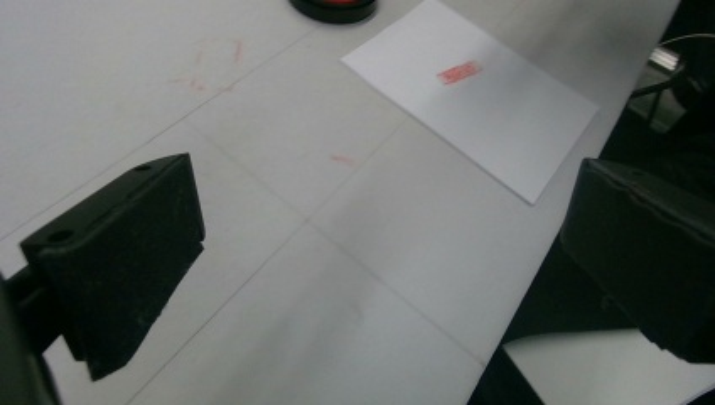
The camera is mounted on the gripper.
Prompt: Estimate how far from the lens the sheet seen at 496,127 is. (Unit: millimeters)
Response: 232 millimeters.

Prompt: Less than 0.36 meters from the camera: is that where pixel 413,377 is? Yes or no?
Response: Yes.

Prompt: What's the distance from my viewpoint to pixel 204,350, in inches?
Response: 6 inches.

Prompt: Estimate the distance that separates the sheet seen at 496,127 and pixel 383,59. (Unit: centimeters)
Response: 9 centimeters.

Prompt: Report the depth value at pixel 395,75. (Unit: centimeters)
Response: 24 centimeters.

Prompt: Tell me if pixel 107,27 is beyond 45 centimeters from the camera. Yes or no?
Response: No.

